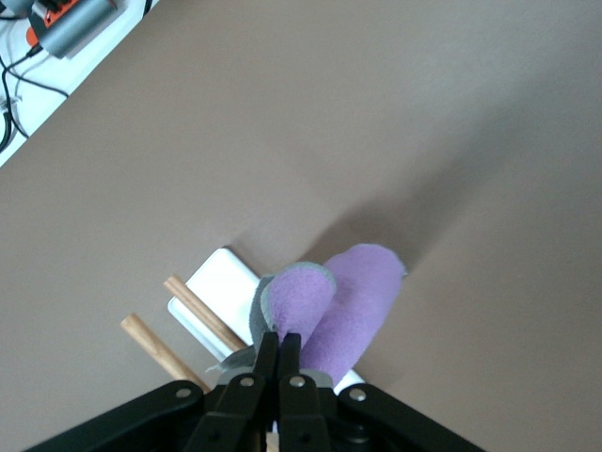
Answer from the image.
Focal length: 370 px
Estimate how far pixel <493, 338> lies from the rods at pixel <207, 313> in the physical scene. Measure in inches. 12.3
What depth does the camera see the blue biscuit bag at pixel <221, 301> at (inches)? not in frame
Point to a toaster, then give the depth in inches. not in this picture
